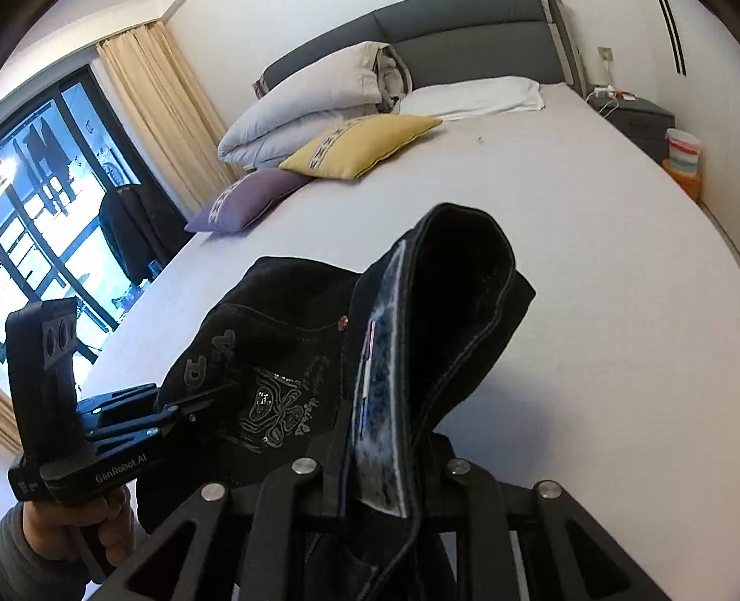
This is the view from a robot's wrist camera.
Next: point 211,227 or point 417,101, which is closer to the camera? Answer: Should be point 211,227.
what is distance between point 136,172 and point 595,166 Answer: My estimate is 2595 millimeters.
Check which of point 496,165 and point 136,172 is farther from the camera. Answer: Point 136,172, I'd say.
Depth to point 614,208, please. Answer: 375 millimeters or so.
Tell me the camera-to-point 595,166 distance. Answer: It's about 481 millimeters away.
